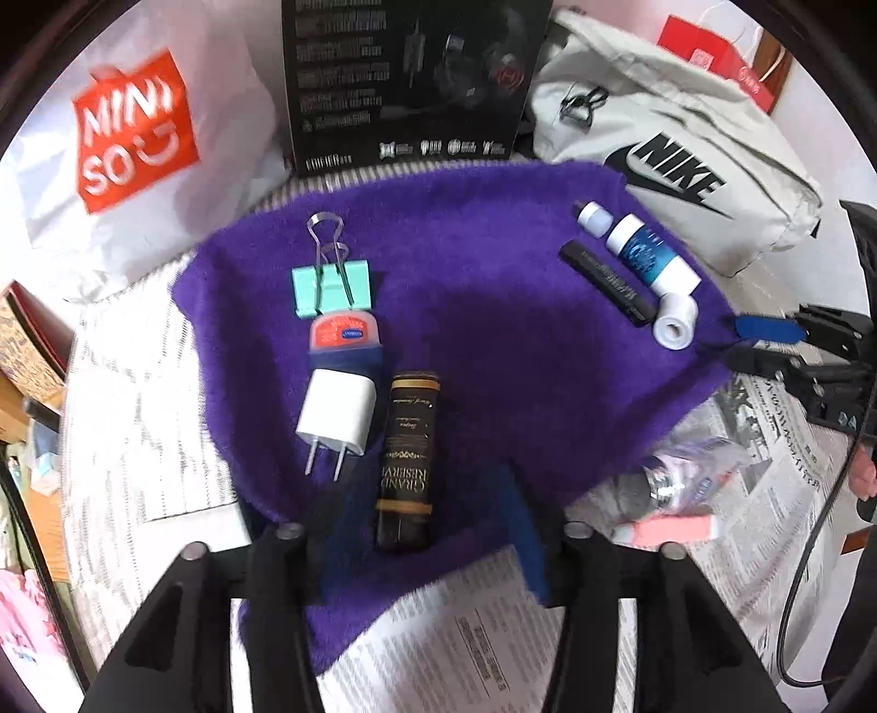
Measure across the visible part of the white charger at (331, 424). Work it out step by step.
Real size: about 2.9 cm
Endpoints: (299, 417), (368, 433)
Apparent size = sqrt((368 - 299)^2 + (433 - 417)^2) = 71 px
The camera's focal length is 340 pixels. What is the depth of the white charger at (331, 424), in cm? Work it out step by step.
Distance from the camera = focal length * real size / apparent size = 340 * 2.9 / 71 = 13.9 cm
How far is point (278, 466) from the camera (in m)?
0.129
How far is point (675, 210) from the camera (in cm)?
24.3
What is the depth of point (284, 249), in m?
0.180
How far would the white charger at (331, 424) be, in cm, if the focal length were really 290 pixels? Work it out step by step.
Distance from the camera = focal length * real size / apparent size = 290 * 2.9 / 71 = 11.8 cm
